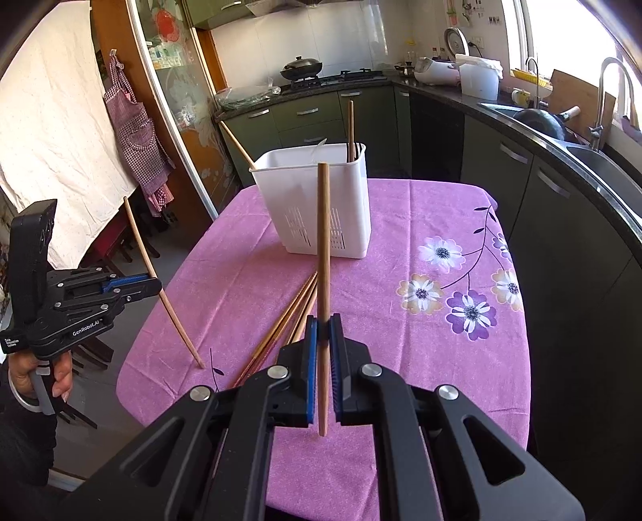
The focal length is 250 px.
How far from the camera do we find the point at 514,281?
0.276 m

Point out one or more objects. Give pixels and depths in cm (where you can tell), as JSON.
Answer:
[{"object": "apron", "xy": [136, 132], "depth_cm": 87.9}, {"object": "white utensil holder", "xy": [311, 200]}, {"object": "pink flowered cloth", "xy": [421, 209], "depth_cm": 41.8}]

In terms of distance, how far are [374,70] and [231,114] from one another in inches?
50.57

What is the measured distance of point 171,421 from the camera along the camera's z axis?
0.052m

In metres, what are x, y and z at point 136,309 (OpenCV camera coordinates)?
(-1.332, 0.333, 1.425)

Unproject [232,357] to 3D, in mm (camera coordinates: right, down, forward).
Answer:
(-114, 122, 295)

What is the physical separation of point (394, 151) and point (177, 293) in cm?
183.9

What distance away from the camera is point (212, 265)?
1.403 feet

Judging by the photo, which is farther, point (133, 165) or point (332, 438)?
point (133, 165)

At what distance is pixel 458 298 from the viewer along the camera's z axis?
0.934 ft

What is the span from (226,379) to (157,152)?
4.312 ft

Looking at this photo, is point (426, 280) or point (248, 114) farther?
point (248, 114)

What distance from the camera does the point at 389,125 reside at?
1.563 metres

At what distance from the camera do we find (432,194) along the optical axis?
1.455 ft

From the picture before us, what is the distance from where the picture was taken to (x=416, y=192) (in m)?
0.457

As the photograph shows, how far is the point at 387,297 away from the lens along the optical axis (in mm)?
311

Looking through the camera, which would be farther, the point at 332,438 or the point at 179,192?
the point at 179,192

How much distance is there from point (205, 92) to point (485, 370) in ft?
6.694
